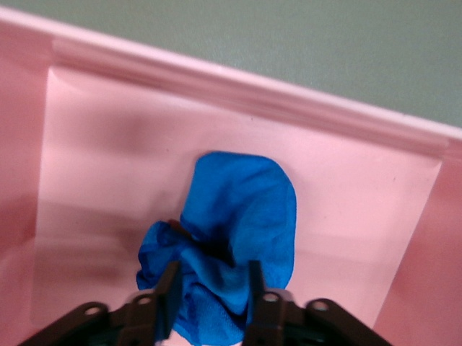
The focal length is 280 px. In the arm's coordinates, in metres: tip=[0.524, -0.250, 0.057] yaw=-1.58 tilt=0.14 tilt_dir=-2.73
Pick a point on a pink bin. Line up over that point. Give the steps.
Pink bin: at (110, 119)
Going straight down, the gripper lands at: (213, 245)
Error right in the image ~ -0.070 m
Error up in the image ~ 0.089 m
Image right, in the arm's axes = (cos(yaw), sin(yaw)) = (cos(-1.58), sin(-1.58)) = (-0.009, -1.000)
Image up, in the arm's axes = (-sin(yaw), cos(yaw)) = (1.000, -0.009)
Move = error right * image right + error up * image up = -0.070 * (-0.009, -1.000) + 0.089 * (1.000, -0.009) = (0.090, 0.069) m
Target = tip + move = (0.524, -0.250) + (0.090, 0.069) = (0.614, -0.181) m
Distance to move = sqrt(0.090**2 + 0.069**2) = 0.113 m
Lined up before moving (within 0.02 m)? 0.113 >= 0.02, so no
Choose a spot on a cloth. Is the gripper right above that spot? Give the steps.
Cloth: at (238, 218)
Going straight down, the gripper lands at: (213, 245)
Error right in the image ~ 0.018 m
Error up in the image ~ 0.018 m
Image right, in the arm's axes = (cos(yaw), sin(yaw)) = (cos(-1.58), sin(-1.58)) = (-0.009, -1.000)
Image up, in the arm's axes = (-sin(yaw), cos(yaw)) = (1.000, -0.009)
Move = error right * image right + error up * image up = 0.018 * (-0.009, -1.000) + 0.018 * (1.000, -0.009) = (0.018, -0.018) m
Target = tip + move = (0.524, -0.250) + (0.018, -0.018) = (0.542, -0.268) m
Distance to move = sqrt(0.018**2 + (-0.018)**2) = 0.025 m
Lined up (within 0.02 m)? 0.025 >= 0.02, so no
